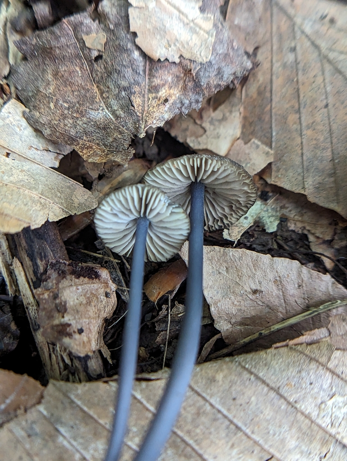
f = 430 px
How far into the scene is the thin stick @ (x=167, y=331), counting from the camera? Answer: Close to 10 cm.
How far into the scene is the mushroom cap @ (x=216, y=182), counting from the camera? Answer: Close to 10 cm.
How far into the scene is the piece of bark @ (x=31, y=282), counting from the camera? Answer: Close to 9 cm.
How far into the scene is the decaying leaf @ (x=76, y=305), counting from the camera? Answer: Close to 9 cm.
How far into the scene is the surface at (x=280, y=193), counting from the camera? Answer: Close to 11 cm.
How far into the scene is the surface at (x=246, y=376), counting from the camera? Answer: Close to 9 cm.
